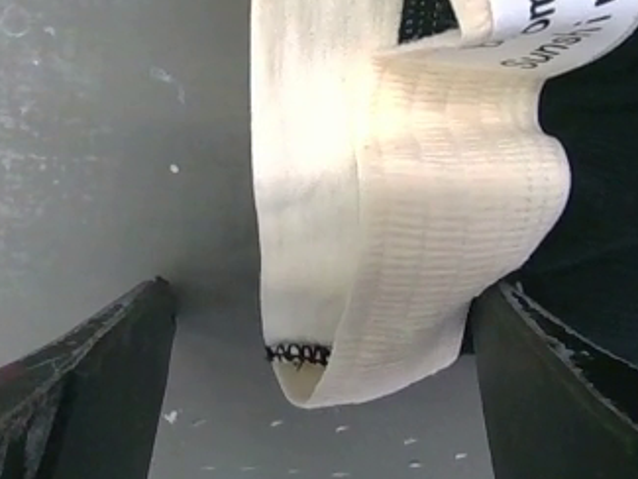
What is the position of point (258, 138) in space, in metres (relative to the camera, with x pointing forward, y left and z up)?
(0.127, 0.010, 0.017)

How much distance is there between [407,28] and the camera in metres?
0.117

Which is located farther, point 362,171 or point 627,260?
point 627,260

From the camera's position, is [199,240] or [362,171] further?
[199,240]

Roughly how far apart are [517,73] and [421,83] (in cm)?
1.5

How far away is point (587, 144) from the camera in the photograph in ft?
0.430

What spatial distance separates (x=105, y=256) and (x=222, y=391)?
3.8 cm

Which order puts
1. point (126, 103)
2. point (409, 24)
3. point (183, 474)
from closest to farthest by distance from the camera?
point (409, 24), point (126, 103), point (183, 474)

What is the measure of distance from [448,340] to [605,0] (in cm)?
6.7

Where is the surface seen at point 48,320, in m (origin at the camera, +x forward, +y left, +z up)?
(0.155, 0.053, -0.016)

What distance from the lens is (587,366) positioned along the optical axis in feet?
0.326

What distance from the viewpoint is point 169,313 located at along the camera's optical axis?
0.473 feet

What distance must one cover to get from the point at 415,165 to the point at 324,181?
1.6 centimetres

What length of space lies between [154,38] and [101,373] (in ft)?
0.201

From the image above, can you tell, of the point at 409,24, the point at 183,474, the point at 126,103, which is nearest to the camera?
the point at 409,24

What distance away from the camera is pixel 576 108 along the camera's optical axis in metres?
0.130

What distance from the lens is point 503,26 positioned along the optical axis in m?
0.098

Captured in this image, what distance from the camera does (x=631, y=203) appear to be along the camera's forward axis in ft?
0.443

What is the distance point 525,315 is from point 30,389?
0.236 ft

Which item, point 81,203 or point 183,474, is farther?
point 183,474

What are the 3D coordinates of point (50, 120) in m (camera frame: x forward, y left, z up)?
(0.138, 0.048, 0.021)

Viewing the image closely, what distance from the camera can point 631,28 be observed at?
0.112 meters

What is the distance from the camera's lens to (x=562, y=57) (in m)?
0.115
